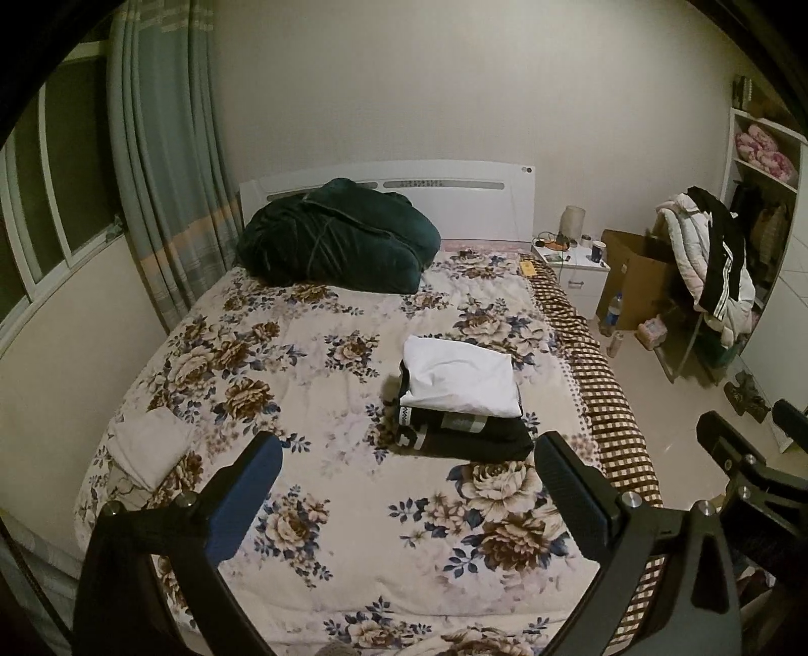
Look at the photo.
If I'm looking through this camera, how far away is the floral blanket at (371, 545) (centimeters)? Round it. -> It's about 50 cm away.
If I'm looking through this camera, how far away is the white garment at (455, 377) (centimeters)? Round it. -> It's about 62 cm away.
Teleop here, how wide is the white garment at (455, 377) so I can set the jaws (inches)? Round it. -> roughly 9 in
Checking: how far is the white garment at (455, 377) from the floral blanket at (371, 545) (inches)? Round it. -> About 15 in, straight-line.
